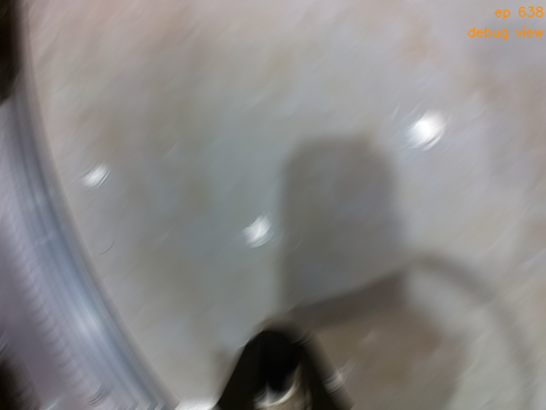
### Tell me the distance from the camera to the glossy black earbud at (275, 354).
8.4 centimeters.

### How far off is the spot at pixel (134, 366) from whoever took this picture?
15.1 centimeters.

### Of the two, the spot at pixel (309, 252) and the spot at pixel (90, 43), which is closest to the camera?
The spot at pixel (309, 252).

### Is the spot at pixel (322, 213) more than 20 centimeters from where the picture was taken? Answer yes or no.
No.

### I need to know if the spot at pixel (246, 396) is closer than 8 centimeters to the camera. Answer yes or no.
Yes.

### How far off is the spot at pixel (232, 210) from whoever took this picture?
10.9 centimeters.

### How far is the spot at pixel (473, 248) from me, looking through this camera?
8.0 centimeters.

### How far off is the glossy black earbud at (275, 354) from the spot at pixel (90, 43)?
19.0 centimeters.

